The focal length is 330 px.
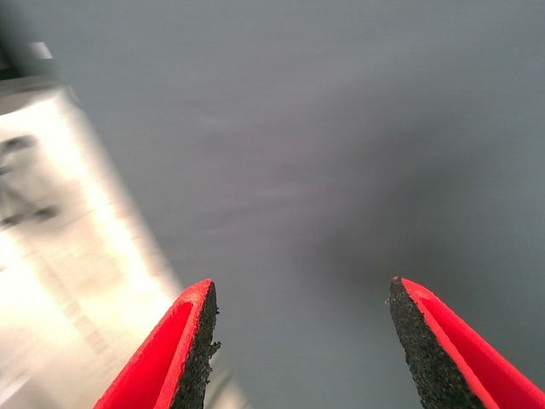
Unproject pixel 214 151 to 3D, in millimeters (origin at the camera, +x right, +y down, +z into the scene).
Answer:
(-40, -38, 216)

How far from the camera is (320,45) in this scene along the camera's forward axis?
16.7 cm

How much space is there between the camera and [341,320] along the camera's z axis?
9.48 inches

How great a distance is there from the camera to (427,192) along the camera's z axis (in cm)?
18.1

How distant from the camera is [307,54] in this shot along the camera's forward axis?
171 millimetres

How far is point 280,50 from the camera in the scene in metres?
0.175

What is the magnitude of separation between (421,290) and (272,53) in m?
0.146

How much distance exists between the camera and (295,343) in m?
0.268

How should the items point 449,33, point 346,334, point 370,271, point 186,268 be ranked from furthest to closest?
1. point 186,268
2. point 346,334
3. point 370,271
4. point 449,33

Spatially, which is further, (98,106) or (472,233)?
(98,106)

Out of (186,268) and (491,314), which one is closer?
(491,314)

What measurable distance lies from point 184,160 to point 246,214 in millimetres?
57

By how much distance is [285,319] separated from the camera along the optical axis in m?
0.259

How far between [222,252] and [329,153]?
11.4cm

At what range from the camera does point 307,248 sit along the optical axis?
0.734 ft

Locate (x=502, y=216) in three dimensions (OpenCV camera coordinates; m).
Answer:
(0.121, 0.003, 0.173)

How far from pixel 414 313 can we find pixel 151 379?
61 mm

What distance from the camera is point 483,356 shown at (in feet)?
0.213

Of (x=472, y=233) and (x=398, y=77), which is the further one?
(x=472, y=233)

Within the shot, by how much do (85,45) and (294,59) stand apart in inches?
5.65

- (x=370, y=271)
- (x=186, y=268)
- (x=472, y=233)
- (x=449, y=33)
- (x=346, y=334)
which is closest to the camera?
(x=449, y=33)

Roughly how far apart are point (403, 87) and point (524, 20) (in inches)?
2.05

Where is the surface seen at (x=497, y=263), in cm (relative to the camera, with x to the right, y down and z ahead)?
(12.7, 3.1, 18.4)
